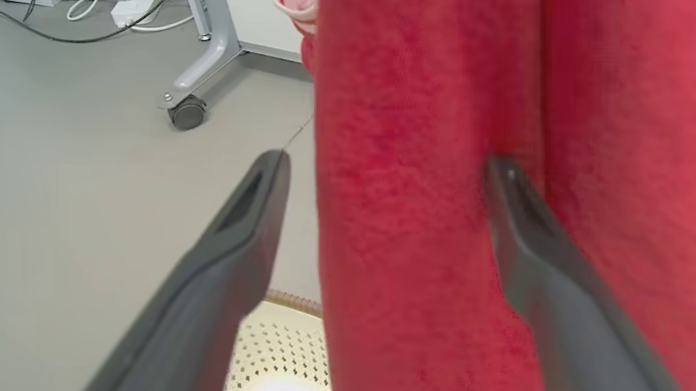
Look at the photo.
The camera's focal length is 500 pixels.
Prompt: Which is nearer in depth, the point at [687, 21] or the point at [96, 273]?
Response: point at [687, 21]

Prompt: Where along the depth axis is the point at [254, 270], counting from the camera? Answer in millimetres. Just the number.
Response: 86

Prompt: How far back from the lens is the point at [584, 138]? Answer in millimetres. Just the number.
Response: 98

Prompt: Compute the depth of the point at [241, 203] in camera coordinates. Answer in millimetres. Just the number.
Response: 91

